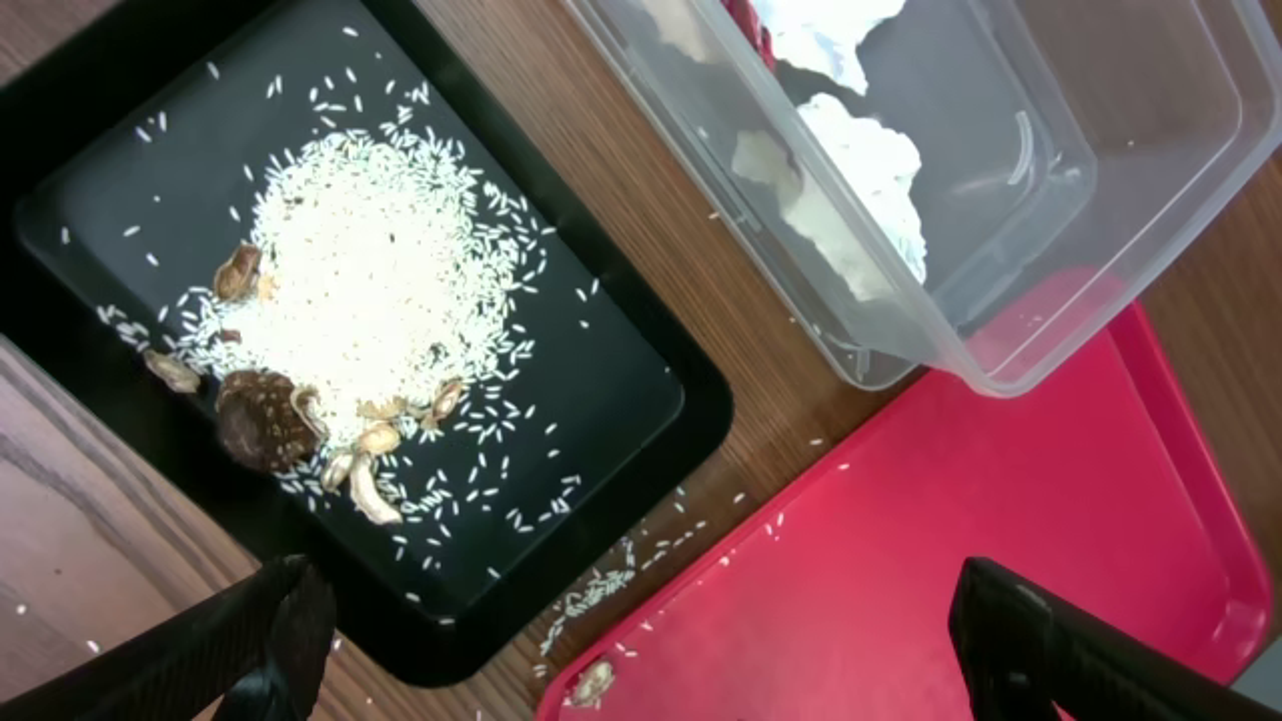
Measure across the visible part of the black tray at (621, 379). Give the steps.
True size ≈ 19.2 cm
Opposite edges: (152, 461), (514, 124)
Apparent size = √((514 - 152)² + (461 - 124)²) = 495 px
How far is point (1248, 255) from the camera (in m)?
0.402
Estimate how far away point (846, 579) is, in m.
0.355
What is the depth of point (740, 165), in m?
0.303
